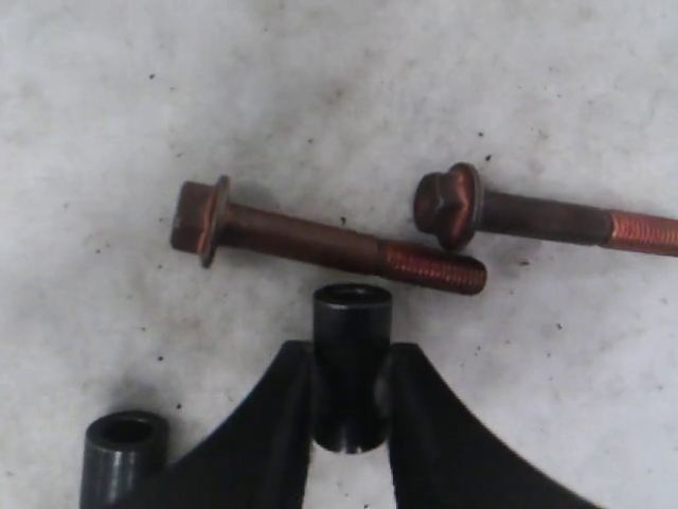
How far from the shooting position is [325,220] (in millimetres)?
124

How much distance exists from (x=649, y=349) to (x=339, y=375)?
3.66 inches

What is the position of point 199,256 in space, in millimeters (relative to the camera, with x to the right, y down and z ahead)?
(-29, 5, 110)

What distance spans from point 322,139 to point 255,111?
0.016 meters

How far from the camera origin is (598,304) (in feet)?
0.456

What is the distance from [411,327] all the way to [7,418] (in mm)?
97

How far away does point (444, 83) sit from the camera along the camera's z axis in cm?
12.3

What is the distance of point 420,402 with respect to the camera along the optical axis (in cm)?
8.8

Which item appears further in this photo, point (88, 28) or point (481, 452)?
point (88, 28)

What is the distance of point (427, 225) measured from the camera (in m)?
0.118

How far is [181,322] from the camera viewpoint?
123mm

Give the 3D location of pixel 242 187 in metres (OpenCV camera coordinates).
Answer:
(-0.022, -0.010, 0.120)

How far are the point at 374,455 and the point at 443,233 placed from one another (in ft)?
0.206

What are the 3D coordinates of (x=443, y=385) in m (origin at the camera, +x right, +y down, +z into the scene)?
(0.019, 0.028, 0.094)

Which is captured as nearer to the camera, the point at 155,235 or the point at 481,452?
the point at 481,452

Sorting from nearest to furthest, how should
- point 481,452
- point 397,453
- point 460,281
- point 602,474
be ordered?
point 481,452 < point 397,453 < point 460,281 < point 602,474

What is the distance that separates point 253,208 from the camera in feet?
0.375

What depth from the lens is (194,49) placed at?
0.372 ft

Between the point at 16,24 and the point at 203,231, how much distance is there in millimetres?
57

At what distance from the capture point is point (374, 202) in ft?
0.411

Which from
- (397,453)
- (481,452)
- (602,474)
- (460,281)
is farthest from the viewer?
(602,474)

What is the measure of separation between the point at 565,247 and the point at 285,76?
82 mm

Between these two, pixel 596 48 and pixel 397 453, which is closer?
pixel 397 453
